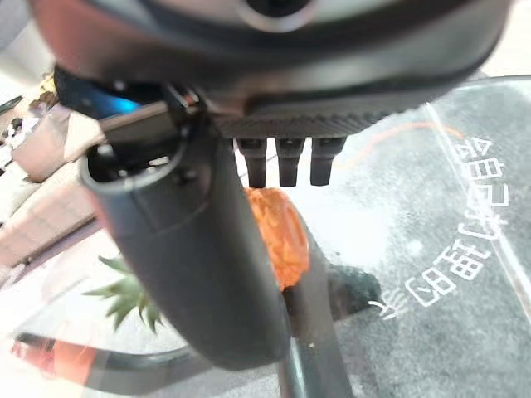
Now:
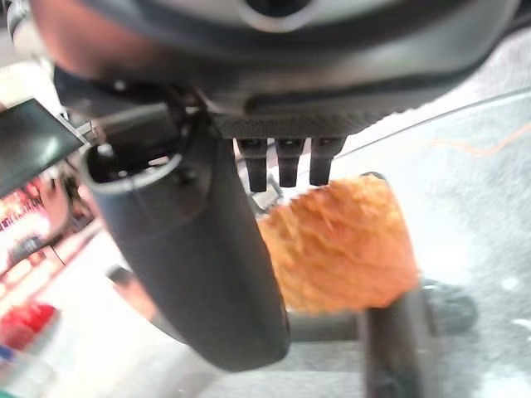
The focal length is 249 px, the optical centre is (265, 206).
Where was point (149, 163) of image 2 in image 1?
on the gripper
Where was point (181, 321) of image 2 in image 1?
on the gripper
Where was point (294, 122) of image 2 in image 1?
on the gripper
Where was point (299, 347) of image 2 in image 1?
[215, 373]
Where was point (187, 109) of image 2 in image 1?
on the gripper
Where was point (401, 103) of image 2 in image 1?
on the gripper
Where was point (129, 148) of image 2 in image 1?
on the gripper
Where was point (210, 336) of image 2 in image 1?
on the gripper
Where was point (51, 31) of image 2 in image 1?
on the gripper
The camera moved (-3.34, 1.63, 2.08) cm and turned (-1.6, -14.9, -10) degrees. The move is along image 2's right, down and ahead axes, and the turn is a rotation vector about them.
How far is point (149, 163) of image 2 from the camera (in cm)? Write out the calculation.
In image 1: it moves with the camera, so can't triangulate
Depth ~ 5.8 cm
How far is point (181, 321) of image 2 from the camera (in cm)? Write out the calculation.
In image 1: it moves with the camera, so can't triangulate
Depth ~ 7.0 cm
